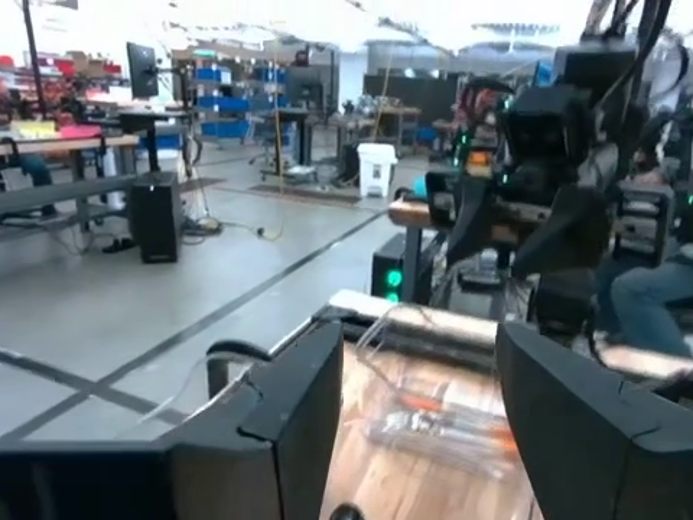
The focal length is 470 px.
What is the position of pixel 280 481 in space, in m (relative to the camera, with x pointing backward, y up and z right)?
(-0.061, -0.029, -0.008)

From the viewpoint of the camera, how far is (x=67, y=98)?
3736mm

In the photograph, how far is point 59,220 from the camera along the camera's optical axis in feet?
12.71

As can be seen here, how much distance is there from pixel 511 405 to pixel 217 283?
3.27m

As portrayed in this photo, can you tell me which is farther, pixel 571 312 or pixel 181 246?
pixel 181 246

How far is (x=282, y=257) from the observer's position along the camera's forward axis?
375.3 centimetres

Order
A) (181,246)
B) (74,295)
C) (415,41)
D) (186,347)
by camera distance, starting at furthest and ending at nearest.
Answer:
(415,41) > (181,246) > (74,295) > (186,347)

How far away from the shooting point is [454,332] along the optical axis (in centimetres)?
75.9

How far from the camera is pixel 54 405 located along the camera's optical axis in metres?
2.00

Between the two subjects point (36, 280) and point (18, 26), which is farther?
point (18, 26)

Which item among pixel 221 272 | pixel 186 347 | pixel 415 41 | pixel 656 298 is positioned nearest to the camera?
pixel 656 298

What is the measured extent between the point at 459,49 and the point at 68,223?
4157mm

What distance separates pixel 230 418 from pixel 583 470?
0.05 metres

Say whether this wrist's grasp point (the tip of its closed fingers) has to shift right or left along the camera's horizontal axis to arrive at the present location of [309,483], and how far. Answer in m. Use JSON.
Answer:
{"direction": "left", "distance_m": 0.024}

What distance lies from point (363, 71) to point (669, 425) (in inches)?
230.63

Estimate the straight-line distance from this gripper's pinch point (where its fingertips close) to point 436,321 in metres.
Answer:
0.72

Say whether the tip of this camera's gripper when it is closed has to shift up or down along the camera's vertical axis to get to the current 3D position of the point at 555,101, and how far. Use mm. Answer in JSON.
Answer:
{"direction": "up", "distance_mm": 130}

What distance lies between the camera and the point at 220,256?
12.309ft

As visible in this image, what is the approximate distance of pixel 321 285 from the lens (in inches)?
128.76

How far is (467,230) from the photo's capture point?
331mm

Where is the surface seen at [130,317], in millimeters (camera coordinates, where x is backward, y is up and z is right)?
(-2771, -328, -1233)

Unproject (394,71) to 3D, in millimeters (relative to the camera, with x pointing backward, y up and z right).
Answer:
(-5357, 2168, 565)

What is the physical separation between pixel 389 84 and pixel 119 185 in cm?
318.1

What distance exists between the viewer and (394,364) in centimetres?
70.0

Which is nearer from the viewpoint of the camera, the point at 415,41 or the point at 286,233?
the point at 286,233

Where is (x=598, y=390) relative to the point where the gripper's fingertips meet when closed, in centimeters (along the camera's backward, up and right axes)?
(4.1, 0.0, 2.0)

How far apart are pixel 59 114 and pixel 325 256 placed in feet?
7.52
